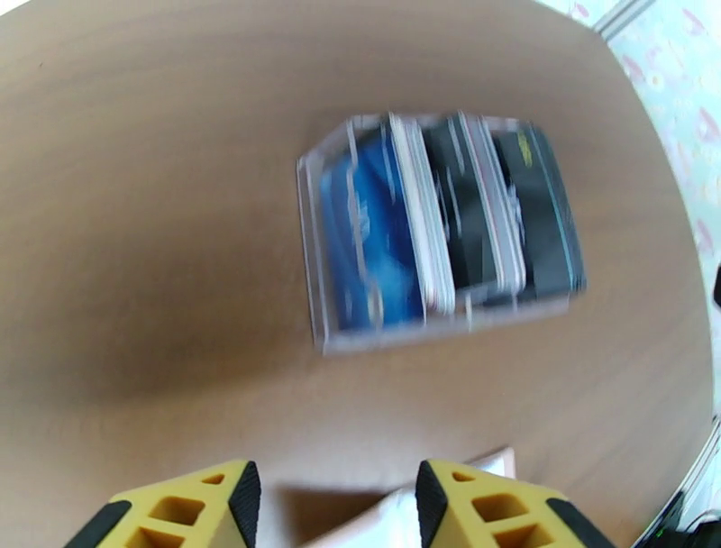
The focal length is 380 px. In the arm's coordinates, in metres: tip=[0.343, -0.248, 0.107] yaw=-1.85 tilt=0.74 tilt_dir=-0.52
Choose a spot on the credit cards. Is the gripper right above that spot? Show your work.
Credit cards: pixel (432, 224)
Going straight down, the gripper lands at: (307, 424)
Gap right in the picture ≈ 0.043 m
Gap up in the picture ≈ 0.084 m
Picture right, in the arm's axes = (cos(yaw), sin(yaw)) = (cos(-1.85), sin(-1.85)) = (-0.276, -0.961)
Picture up, in the arm's axes = (-sin(yaw), cos(yaw)) = (0.961, -0.276)
Move = gap right * picture right + gap up * picture up = 0.043 * (-0.276, -0.961) + 0.084 * (0.961, -0.276) = (0.069, -0.065) m
Goal = tip + move = (0.343, -0.248) + (0.069, -0.065) = (0.412, -0.313) m
Length of the move = sqrt(0.069^2 + (-0.065)^2) = 0.095 m
Lined up (within 0.02 m)? 0.095 >= 0.02, so no
